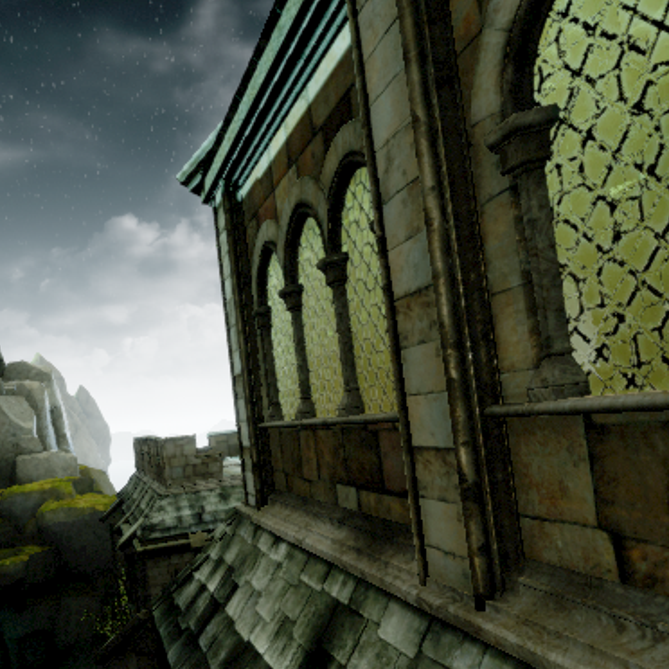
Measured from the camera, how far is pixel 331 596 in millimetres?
3996

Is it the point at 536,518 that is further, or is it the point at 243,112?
the point at 243,112

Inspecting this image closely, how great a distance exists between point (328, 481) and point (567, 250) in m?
2.88

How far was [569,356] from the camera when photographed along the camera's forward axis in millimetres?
2656

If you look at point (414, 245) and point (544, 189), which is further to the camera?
point (414, 245)

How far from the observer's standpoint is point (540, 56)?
2.80 metres

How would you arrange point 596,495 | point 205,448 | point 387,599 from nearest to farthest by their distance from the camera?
point 596,495, point 387,599, point 205,448

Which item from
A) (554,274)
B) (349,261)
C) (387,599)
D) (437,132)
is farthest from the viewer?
(349,261)

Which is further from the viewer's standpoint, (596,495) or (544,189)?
(544,189)

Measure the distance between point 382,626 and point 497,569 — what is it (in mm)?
917

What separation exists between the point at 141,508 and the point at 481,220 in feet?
76.1

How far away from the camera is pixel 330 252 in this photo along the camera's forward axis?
4.63 m

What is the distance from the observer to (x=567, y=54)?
279 centimetres

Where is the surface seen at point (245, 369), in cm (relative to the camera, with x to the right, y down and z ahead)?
(-104, 42, 647)

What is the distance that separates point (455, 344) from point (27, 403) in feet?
143

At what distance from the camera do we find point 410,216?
10.8 feet

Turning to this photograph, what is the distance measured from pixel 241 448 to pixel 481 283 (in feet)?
14.8

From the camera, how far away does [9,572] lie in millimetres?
25501

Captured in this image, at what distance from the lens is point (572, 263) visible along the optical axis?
9.17 ft

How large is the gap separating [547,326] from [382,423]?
160cm

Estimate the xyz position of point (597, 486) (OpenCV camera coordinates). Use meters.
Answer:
(1.05, 0.63, 2.46)

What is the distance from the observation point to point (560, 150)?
9.25 ft

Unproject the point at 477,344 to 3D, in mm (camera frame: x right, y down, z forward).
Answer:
(695, 65, 3026)
